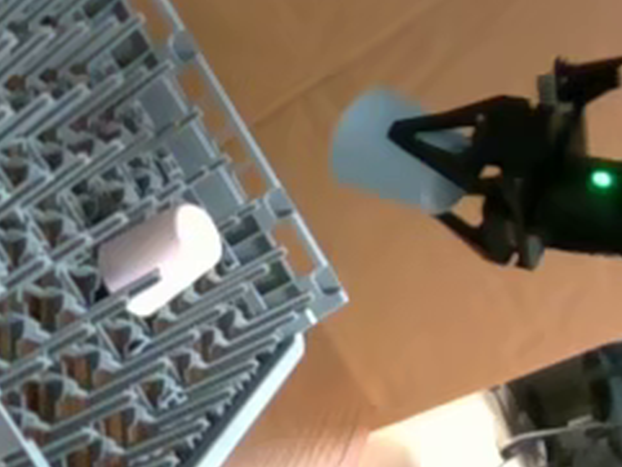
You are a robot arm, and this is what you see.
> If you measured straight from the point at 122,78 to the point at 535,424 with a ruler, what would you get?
328.6 centimetres
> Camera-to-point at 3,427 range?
44.1 centimetres
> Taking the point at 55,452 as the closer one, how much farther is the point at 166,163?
33.7 centimetres
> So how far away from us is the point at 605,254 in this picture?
54.1 centimetres
